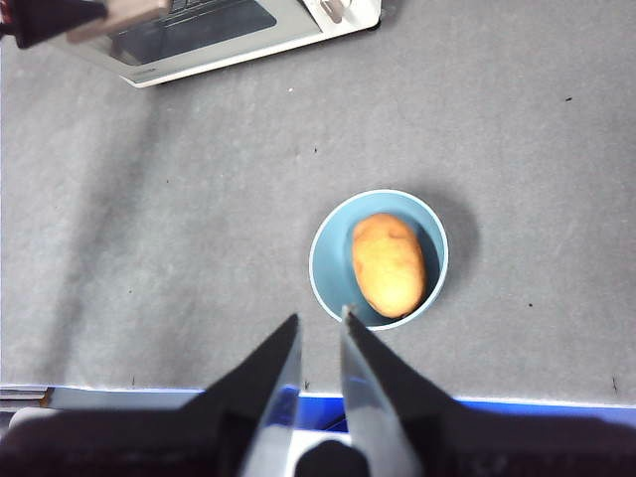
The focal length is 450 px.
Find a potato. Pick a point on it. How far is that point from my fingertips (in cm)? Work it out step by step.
Where the fingertips would meet: pixel (325, 323), depth: about 13.4 cm
Potato: pixel (388, 264), depth: about 35.5 cm
Ahead = object depth - fingertip depth = 35.5 - 13.4 = 22.1 cm
Right of the fingertips: about 4.9 cm
Down from the fingertips: about -0.4 cm
Distance = sqrt(ahead^2 + right^2 + down^2) = sqrt(22.1^2 + 4.9^2 + (-0.4)^2) = 22.6 cm
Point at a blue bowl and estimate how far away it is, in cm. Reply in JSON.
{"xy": [334, 268], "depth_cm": 41.1}
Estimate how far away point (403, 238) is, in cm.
36.6
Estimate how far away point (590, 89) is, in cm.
39.1
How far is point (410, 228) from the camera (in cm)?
38.9
